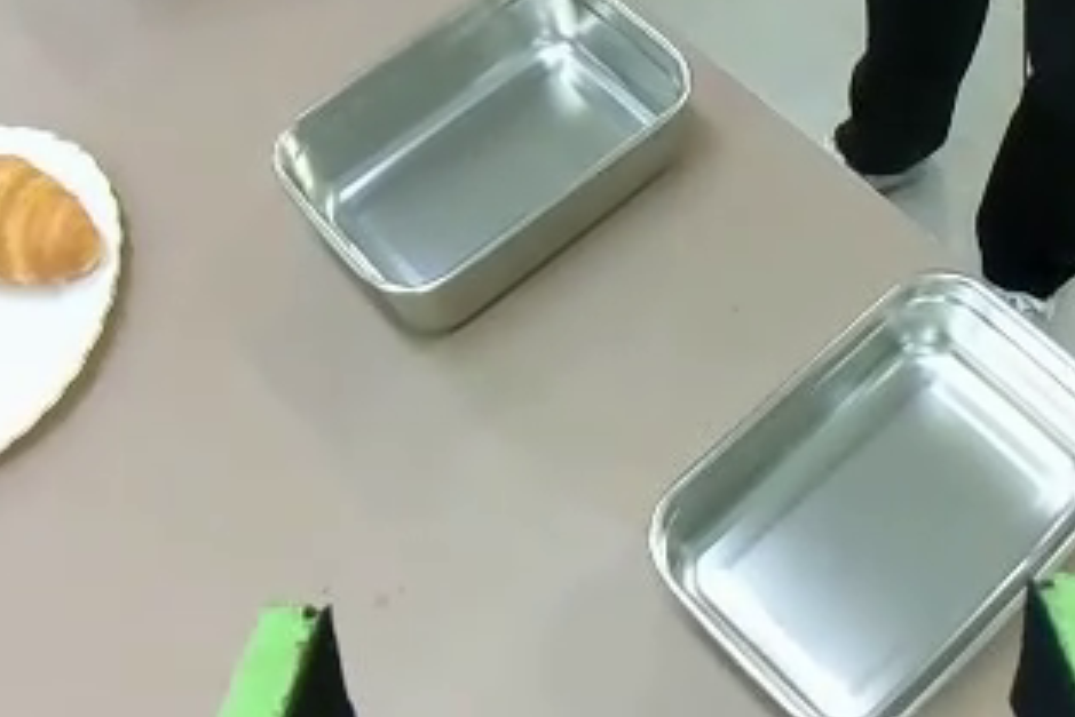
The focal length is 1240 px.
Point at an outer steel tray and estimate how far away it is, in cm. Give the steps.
Location: (863, 533)
Edges: (734, 658), (1050, 343)
Apparent size = √((1050 - 734)² + (658 - 343)²) = 446 px
Actual size ≈ 18.3 cm
Distance from the camera = focal length × actual size / apparent size = 1240 × 18.3 / 446 = 50.9 cm
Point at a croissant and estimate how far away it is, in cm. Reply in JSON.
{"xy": [1, 221], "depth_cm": 58.9}
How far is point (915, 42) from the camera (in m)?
1.39
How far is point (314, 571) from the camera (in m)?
0.53
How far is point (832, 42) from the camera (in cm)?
181.8
